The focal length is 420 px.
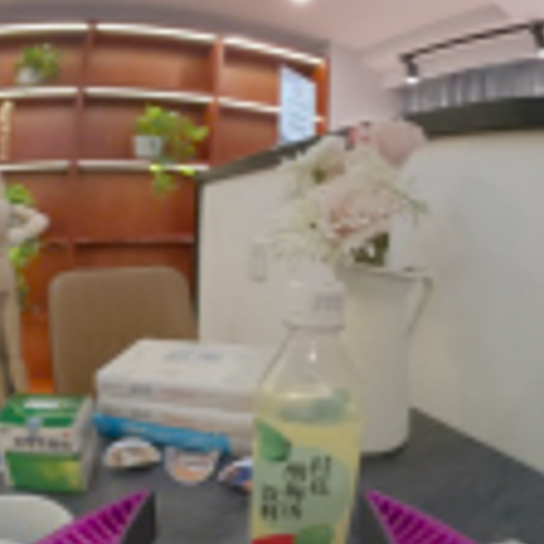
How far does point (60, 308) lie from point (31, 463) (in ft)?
2.326

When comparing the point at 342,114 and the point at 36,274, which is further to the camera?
the point at 342,114

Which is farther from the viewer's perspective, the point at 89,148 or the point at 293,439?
the point at 89,148

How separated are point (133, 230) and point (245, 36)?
144.6cm

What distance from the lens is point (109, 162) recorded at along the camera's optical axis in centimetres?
218.6

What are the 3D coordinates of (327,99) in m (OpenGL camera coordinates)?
(0.382, 1.183, -2.710)

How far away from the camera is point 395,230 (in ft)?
2.044

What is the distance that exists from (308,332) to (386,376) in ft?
0.853

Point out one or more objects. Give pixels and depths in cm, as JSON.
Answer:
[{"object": "worktop", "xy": [512, 527], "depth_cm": 28.3}]

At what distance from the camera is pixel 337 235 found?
1.245 ft

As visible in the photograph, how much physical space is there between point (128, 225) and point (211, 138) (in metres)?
0.700

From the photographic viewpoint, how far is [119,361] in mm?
482

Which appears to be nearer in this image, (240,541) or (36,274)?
(240,541)

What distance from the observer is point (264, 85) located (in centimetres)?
263.2

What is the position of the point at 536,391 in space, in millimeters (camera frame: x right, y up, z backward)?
(303, -123, -398)

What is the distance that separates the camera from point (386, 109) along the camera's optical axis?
298.1cm

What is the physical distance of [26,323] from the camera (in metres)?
2.139

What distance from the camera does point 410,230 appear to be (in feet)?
1.955
